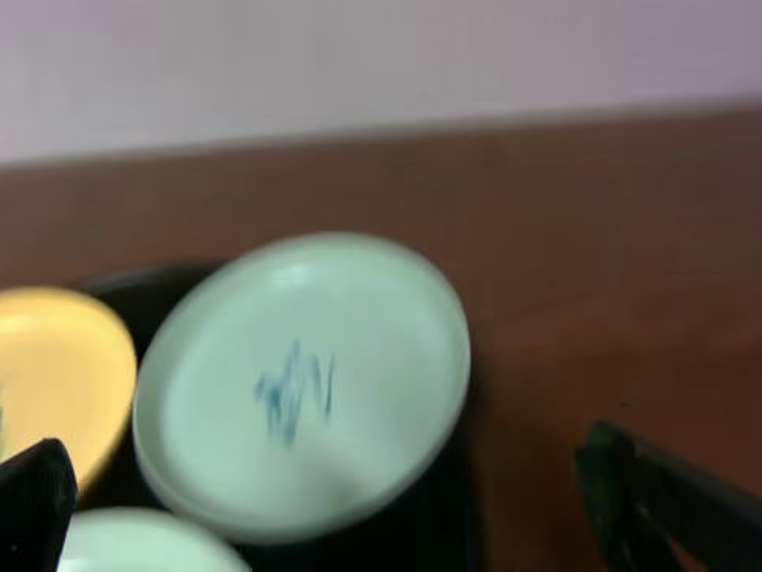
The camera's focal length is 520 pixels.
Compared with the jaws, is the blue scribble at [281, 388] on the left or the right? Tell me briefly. Should be left.
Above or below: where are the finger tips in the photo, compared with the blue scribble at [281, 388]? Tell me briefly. The finger tips appear below the blue scribble at [281, 388] in the photo.
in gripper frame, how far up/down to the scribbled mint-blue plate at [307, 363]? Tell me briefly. Go 0.088 m down.
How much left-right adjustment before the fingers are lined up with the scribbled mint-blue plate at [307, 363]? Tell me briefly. 0.003 m to the left, more or less.
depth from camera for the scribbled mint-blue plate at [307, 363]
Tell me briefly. 0.288 m, roughly.
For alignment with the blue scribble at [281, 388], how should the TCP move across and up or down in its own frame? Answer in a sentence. It's 0.017 m to the left and 0.096 m down in the gripper's frame.
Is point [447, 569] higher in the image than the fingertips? No.
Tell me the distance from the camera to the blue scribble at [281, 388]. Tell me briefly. Roughly 0.279 m from the viewpoint.
